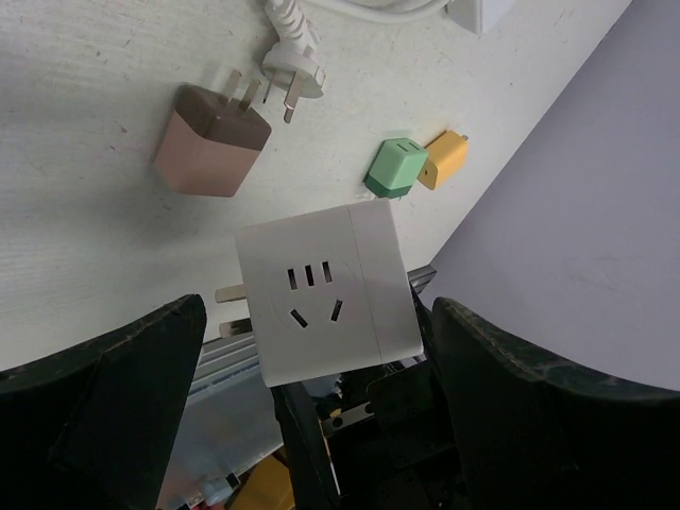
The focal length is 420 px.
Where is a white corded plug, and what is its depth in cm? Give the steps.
Position in the image: (291, 68)
Edges: (262, 63), (316, 58)
Apparent size = sqrt((316 - 262)^2 + (63 - 58)^2) = 54 px
True size ≈ 2.6 cm
Depth = focal length * true size / apparent size = 420 * 2.6 / 54 = 20.2 cm
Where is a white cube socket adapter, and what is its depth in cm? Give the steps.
Position in the image: (326, 282)
Edges: (248, 308), (406, 275)
Apparent size = sqrt((406 - 248)^2 + (308 - 275)^2) = 161 px
True size ≈ 5.8 cm
Depth = focal length * true size / apparent size = 420 * 5.8 / 161 = 15.1 cm
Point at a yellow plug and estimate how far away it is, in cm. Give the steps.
Position in the image: (447, 153)
Edges: (419, 178), (466, 137)
Apparent size = sqrt((466 - 419)^2 + (178 - 137)^2) = 62 px
True size ≈ 5.8 cm
Depth = focal length * true size / apparent size = 420 * 5.8 / 62 = 39.3 cm
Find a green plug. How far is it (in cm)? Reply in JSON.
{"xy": [395, 169], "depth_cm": 33.9}
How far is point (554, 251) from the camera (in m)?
0.66
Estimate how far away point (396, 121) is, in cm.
33.4
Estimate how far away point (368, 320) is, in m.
0.15
